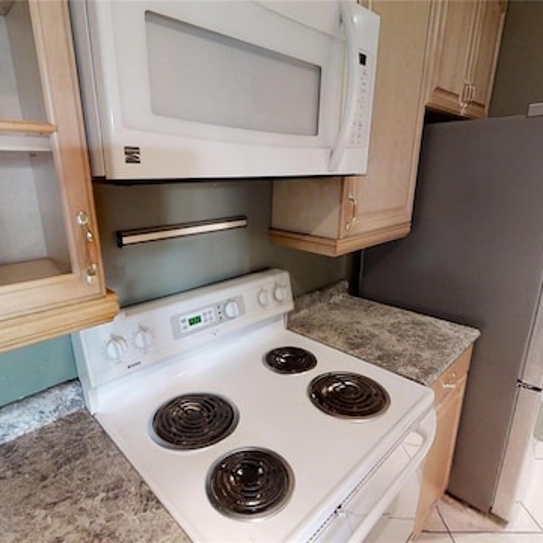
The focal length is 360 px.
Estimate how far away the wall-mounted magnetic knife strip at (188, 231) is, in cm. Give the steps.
Edges: (115, 239), (247, 219)
Actual size ≈ 37.6 cm
Size in the image = √((247 − 115)² + (239 − 219)²) = 134 px
Distance from the camera = focal length × actual size ÷ size in the image = 360 × 37.6 ÷ 134 = 101.0 cm
